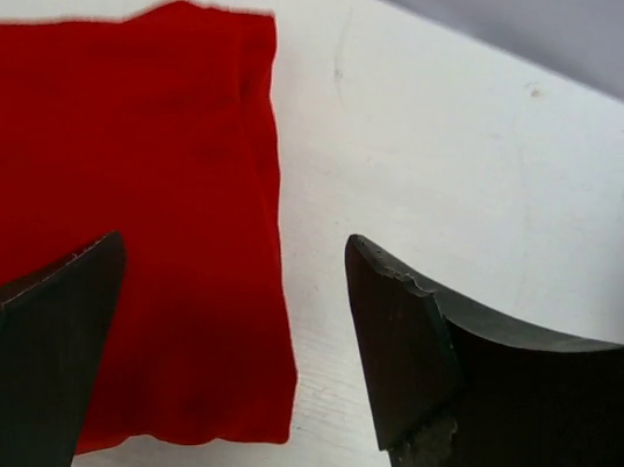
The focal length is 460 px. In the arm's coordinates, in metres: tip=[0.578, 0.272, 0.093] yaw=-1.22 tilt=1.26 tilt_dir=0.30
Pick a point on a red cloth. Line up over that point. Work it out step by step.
Red cloth: pixel (38, 138)
Going straight down, the gripper lands at: (220, 273)
Gap right in the image ≈ -0.083 m
Gap up in the image ≈ 0.057 m
Image right, in the arm's axes = (cos(yaw), sin(yaw)) = (cos(-1.22), sin(-1.22)) = (0.344, -0.939)
Image up, in the arm's axes = (-sin(yaw), cos(yaw)) = (0.939, 0.344)
Move = gap right × image right + gap up × image up = -0.083 × (0.344, -0.939) + 0.057 × (0.939, 0.344) = (0.025, 0.098) m
Goal = tip + move = (0.578, 0.272) + (0.025, 0.098) = (0.603, 0.370) m
Distance to move = √(0.025² + 0.098²) = 0.101 m
Lined up already (within 0.02 m)? 0.101 ≥ 0.02, so no
